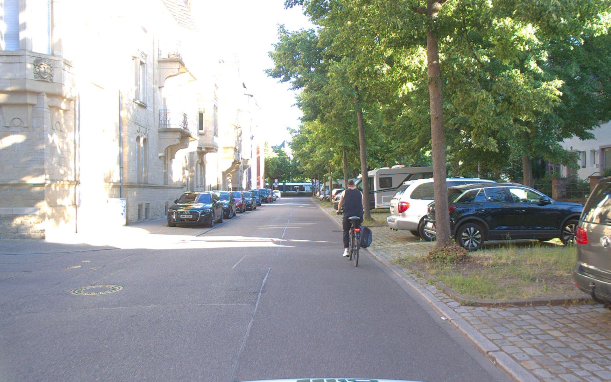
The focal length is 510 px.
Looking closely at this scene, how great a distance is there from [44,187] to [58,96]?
2.73 metres

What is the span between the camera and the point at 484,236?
1235 centimetres

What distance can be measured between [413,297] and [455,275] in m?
1.16

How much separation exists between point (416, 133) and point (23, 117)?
1800cm

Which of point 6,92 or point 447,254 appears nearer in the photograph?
point 447,254

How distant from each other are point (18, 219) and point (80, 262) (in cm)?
539

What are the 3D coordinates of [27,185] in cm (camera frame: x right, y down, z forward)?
(-858, -6, 1558)

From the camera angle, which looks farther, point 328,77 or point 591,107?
point 328,77

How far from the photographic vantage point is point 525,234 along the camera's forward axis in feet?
40.6

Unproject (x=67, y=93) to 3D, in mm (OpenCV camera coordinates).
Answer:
(-7688, -2833, 16244)

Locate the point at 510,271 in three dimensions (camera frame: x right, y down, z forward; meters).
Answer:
(3.30, 1.32, 8.47)

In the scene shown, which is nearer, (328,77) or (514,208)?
(514,208)

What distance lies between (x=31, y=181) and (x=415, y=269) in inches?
477

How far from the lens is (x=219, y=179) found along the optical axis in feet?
157

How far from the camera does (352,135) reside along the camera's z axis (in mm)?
35865

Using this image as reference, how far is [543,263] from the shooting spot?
351 inches

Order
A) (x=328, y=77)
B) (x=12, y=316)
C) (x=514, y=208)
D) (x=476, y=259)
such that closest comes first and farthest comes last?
(x=12, y=316), (x=476, y=259), (x=514, y=208), (x=328, y=77)

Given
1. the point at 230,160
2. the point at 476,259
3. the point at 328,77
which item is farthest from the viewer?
the point at 230,160

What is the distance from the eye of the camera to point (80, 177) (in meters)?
17.8

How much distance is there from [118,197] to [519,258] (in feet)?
55.7

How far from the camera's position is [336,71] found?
732 inches

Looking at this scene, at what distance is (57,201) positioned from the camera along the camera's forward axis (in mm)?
16351

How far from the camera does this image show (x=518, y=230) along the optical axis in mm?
12346
